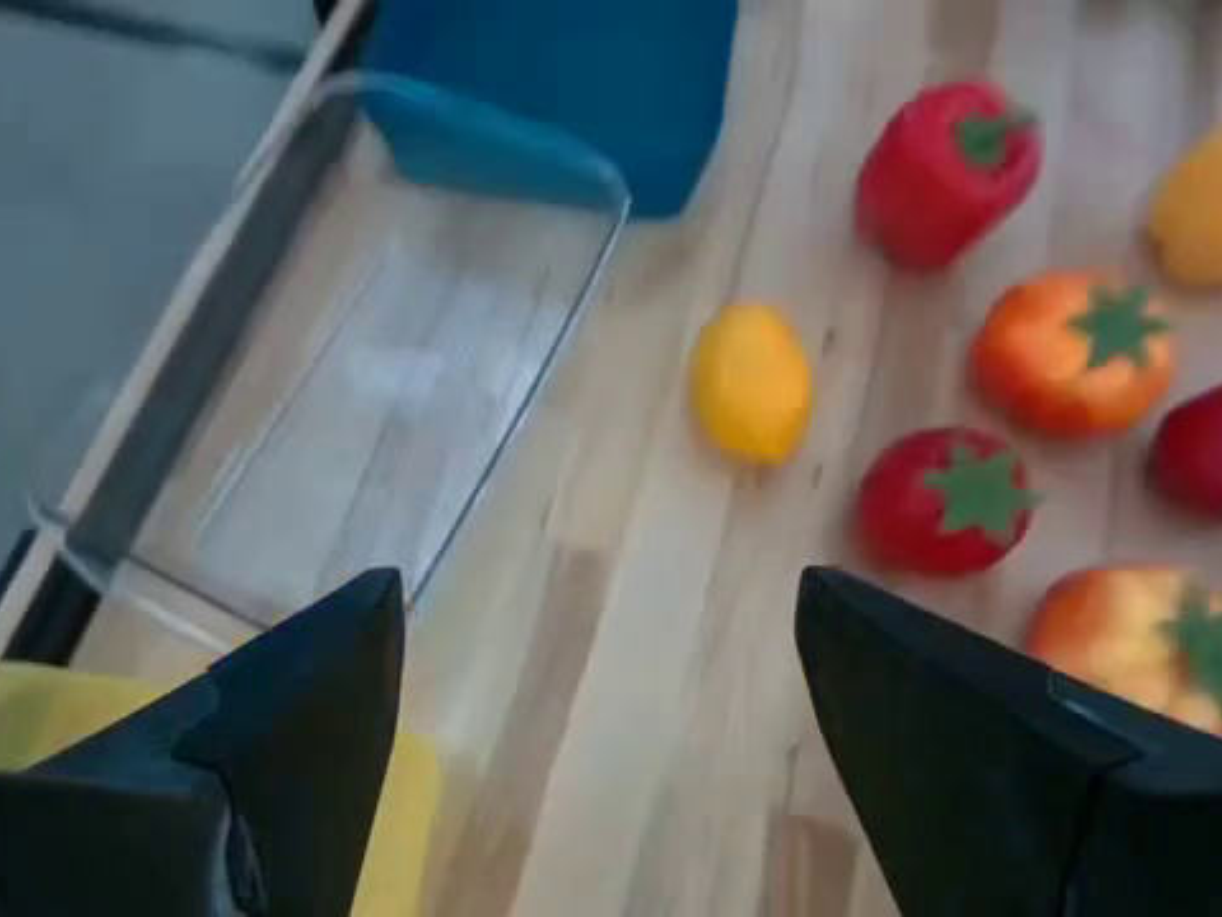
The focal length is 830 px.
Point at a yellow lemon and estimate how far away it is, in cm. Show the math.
Location: (752, 368)
Opposite edges: (751, 301), (751, 459)
Size in pixels = 459 - 301 = 158 px
Physical size ≈ 7.3 cm
Depth = focal length × physical size / size in pixels = 830 × 7.3 / 158 = 38.3 cm
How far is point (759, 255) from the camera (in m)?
0.452
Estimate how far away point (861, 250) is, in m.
0.452
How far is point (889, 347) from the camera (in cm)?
42.9
